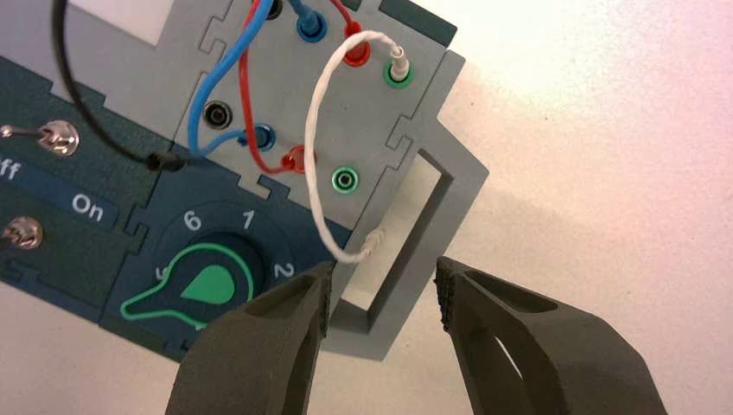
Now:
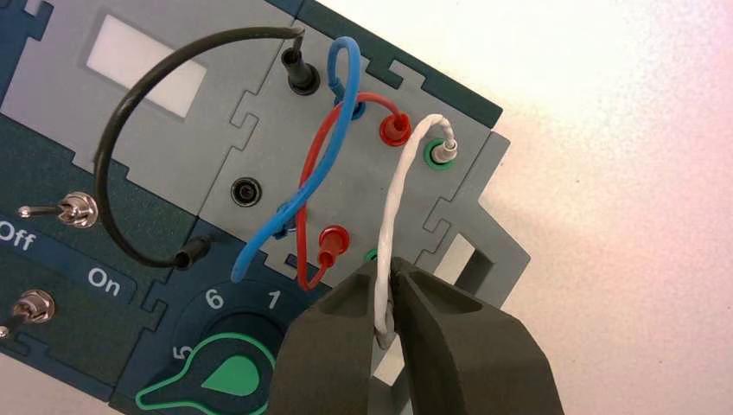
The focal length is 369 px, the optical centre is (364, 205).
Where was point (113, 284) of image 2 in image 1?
[96, 210]
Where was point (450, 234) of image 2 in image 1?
[412, 150]
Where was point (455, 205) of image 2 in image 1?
[416, 122]
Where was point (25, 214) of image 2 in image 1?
[6, 134]
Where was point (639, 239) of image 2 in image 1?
[607, 173]
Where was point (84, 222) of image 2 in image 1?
[64, 149]
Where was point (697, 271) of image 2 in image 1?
[663, 204]
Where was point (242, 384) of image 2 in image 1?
[218, 293]
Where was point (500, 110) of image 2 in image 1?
[454, 28]
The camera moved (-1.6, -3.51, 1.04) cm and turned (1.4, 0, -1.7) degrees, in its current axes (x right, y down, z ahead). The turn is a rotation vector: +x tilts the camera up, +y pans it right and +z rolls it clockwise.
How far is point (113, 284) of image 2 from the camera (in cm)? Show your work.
In image 1: (96, 210)
Lens distortion: small
Corrected for the turn = (96, 210) rotated by (-1.4, 0, 1.7) degrees = (96, 211)
Parallax in y = 211 − 284 = -73 px
Pixels from centre = 211 − 205 = 6 px
Depth = (focal length × move down − pixels from centre × move ahead) / parallax = (369 × (-3.51) − 6 × 1.04) / (-73) = (-1295.19 − 6.24) / (-73) = -1301.43 / (-73) = 17.8 cm
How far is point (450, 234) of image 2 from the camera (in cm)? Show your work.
In image 1: (412, 150)
Lens distortion: small
Corrected for the turn = (412, 150) rotated by (-1.4, 0, 1.7) degrees = (413, 161)
Parallax in y = 161 − 234 = -73 px
Pixels from centre = 161 − 205 = -44 px
Depth = (focal length × move down − pixels from centre × move ahead) / parallax = (369 × (-3.51) − (-44) × 1.04) / (-73) = (-1295.19 − (-45.76)) / (-73) = -1249.43 / (-73) = 17.1 cm
